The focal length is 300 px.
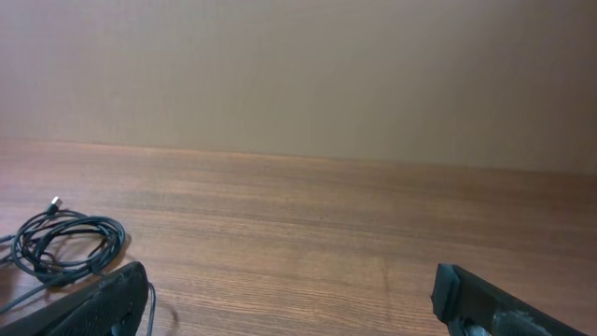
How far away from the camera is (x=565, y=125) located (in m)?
0.542

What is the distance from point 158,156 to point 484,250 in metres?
0.592

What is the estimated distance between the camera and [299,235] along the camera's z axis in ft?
1.307

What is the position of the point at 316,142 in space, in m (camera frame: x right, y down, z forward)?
(0.043, -0.050, 0.618)

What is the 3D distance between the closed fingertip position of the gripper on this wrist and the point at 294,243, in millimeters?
296

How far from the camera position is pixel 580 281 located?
0.332 meters

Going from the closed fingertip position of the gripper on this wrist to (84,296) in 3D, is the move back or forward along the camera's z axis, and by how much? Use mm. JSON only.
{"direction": "back", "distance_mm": 26}

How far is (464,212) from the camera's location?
1.479 feet

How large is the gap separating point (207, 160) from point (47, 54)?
0.389 metres

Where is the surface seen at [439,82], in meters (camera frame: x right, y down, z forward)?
(0.258, -0.151, 0.537)

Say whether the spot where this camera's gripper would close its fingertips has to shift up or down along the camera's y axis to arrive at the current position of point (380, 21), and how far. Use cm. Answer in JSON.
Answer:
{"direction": "up", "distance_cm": 28.0}

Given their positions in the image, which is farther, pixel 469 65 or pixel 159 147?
pixel 159 147

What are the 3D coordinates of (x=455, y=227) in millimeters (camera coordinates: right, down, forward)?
(223, 84, 419)

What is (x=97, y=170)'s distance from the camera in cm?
56.3

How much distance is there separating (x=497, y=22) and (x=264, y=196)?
0.470 metres

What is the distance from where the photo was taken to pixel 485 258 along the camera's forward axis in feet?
1.194

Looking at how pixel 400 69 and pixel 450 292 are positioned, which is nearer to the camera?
pixel 450 292

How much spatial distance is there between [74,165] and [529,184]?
845 mm

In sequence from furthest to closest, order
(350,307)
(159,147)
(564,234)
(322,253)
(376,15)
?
(159,147)
(376,15)
(564,234)
(322,253)
(350,307)

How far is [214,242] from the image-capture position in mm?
384

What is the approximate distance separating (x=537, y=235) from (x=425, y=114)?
0.865ft

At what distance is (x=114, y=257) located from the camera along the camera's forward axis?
1.156 feet

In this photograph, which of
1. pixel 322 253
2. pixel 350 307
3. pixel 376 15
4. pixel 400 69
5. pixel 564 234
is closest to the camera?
pixel 350 307

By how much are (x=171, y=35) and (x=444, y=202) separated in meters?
0.562

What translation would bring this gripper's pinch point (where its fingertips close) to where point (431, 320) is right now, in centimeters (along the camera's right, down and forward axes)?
(13.0, 11.2, 19.2)

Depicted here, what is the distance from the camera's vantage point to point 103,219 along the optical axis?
392mm
